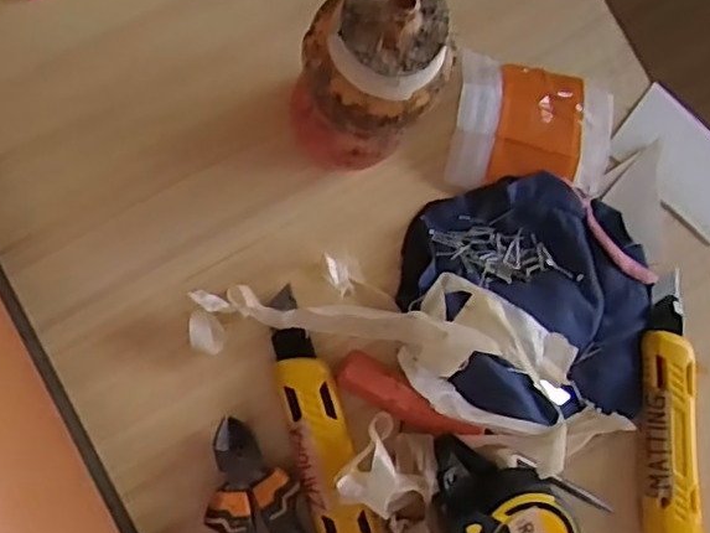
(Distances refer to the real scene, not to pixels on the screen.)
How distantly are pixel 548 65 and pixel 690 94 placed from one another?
0.629 metres

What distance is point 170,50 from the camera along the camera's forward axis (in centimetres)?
40.5

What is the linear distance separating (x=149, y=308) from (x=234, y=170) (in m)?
0.088

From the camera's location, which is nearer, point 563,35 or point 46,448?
point 46,448

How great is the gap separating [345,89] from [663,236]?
0.831 feet

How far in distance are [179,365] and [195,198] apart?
91 millimetres

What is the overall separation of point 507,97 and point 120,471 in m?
0.294

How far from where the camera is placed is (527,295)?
413 millimetres

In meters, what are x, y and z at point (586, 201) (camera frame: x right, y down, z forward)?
(0.135, -0.038, 0.424)

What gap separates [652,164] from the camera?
0.434m

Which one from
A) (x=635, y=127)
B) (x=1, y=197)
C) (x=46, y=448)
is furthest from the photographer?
(x=635, y=127)

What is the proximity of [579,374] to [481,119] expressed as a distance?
156mm

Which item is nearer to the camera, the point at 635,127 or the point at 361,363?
the point at 361,363

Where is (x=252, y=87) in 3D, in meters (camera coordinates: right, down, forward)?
(-0.058, -0.101, 0.412)

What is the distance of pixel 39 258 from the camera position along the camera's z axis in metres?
0.392

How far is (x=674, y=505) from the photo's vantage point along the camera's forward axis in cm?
41.7

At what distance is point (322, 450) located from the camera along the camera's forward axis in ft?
1.282

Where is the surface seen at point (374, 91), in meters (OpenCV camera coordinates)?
(0.007, -0.065, 0.270)

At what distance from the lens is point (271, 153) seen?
0.411 metres

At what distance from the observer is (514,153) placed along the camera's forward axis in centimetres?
41.4

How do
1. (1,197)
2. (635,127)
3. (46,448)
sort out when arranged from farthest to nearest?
(635,127)
(1,197)
(46,448)

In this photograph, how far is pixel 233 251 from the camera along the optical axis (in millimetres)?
405
